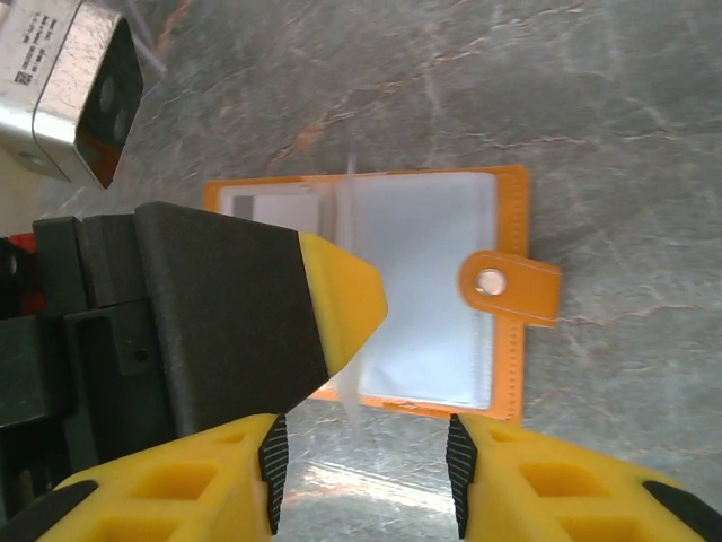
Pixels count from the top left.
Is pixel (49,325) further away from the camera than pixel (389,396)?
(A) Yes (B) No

(B) No

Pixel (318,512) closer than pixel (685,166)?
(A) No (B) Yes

(A) No

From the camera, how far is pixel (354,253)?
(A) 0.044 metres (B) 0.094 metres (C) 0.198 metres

(C) 0.198 metres

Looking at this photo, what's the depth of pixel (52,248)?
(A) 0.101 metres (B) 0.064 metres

(A) 0.101 metres

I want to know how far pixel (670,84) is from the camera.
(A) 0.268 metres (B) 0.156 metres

(B) 0.156 metres

